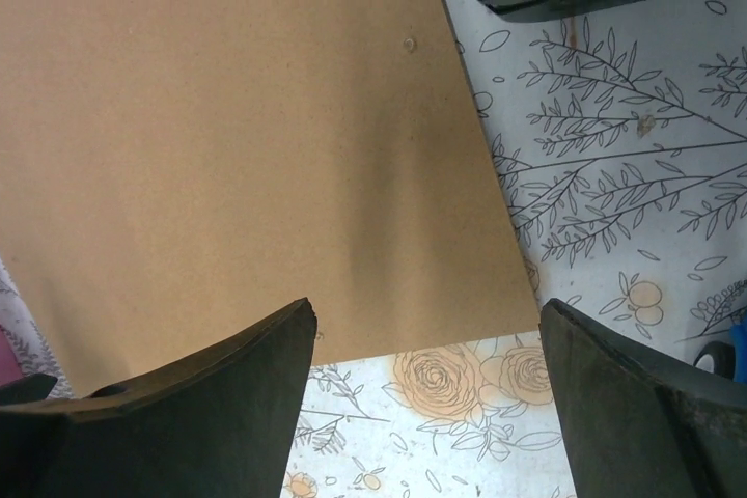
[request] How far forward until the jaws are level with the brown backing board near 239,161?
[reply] 2.8 inches.
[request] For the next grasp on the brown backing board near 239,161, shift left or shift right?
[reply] Left.
